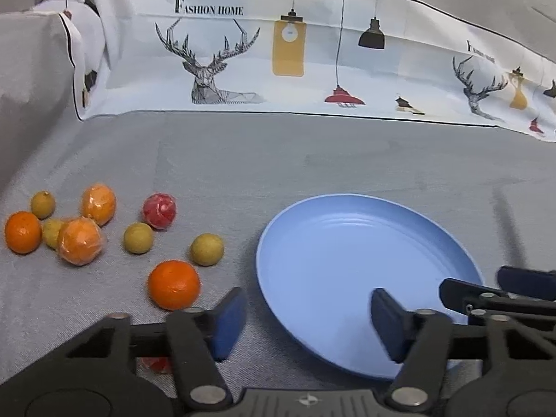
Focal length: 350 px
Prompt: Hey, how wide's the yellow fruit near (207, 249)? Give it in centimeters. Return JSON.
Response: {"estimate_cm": 2.8}

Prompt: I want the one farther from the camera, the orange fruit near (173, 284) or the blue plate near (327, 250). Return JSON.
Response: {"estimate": "blue plate"}

